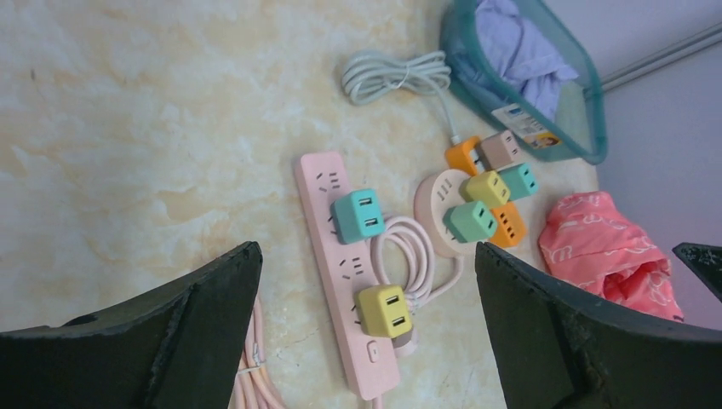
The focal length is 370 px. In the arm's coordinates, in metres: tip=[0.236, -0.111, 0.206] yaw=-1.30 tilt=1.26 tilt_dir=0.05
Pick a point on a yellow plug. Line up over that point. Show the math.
Yellow plug: at (384, 314)
Going straight down, the gripper lands at: (231, 291)
Offset right in the picture ≈ 0.103 m
Offset up in the picture ≈ -0.018 m
Picture right, in the arm's axes = (cos(yaw), sin(yaw)) = (cos(-1.30), sin(-1.30)) = (0.267, -0.964)
Picture up, in the arm's axes = (-sin(yaw), cos(yaw)) = (0.964, 0.267)
Move = offset right * picture right + offset up * picture up = 0.103 * (0.267, -0.964) + (-0.018) * (0.964, 0.267) = (0.010, -0.104) m
Goal = tip + move = (0.236, -0.111) + (0.010, -0.104) = (0.246, -0.215) m
Distance to move = sqrt(0.010^2 + (-0.104)^2) = 0.104 m
Lined up to begin with (within 0.02 m)? 0.104 >= 0.02, so no
